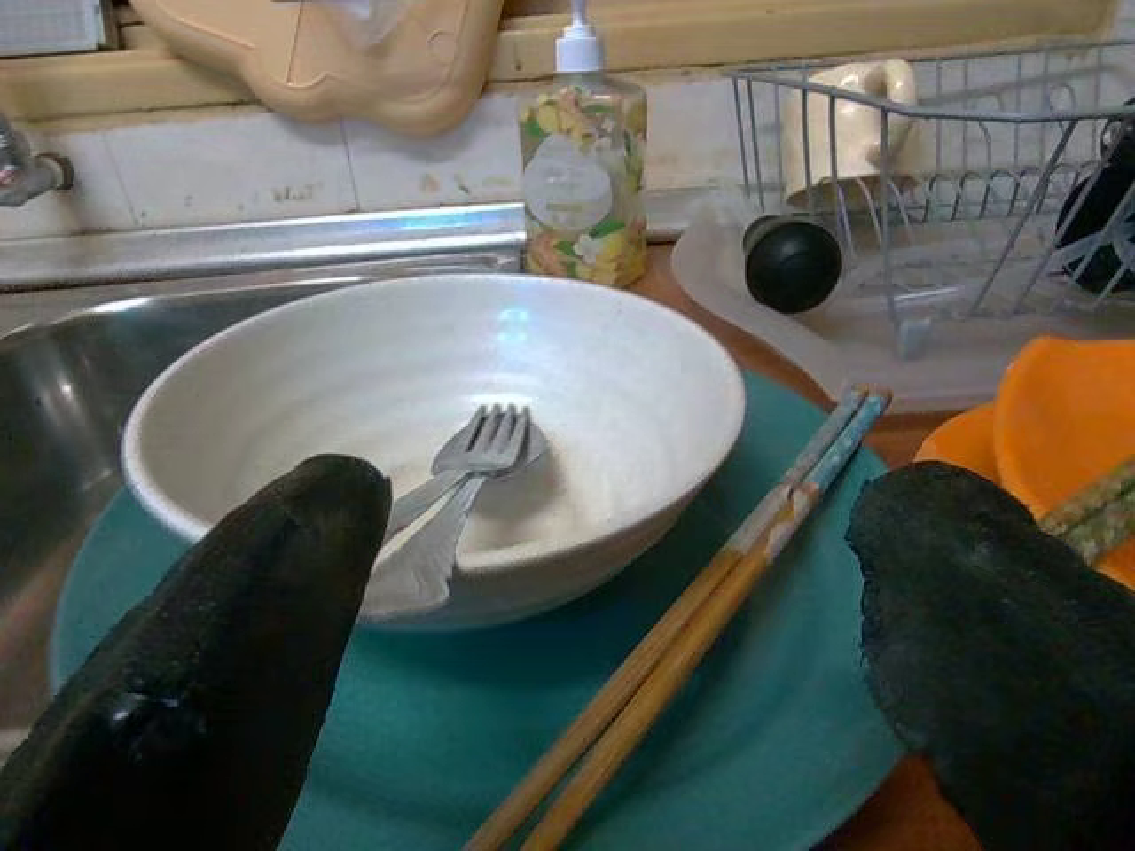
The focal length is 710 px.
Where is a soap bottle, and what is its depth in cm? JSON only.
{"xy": [586, 124], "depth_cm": 42.9}
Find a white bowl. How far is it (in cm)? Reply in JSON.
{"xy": [373, 371], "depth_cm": 26.0}
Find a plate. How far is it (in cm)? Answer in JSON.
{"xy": [774, 743], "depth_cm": 15.0}
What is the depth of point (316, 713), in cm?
7.6
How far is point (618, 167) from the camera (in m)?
0.439
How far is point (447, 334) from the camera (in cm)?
26.8
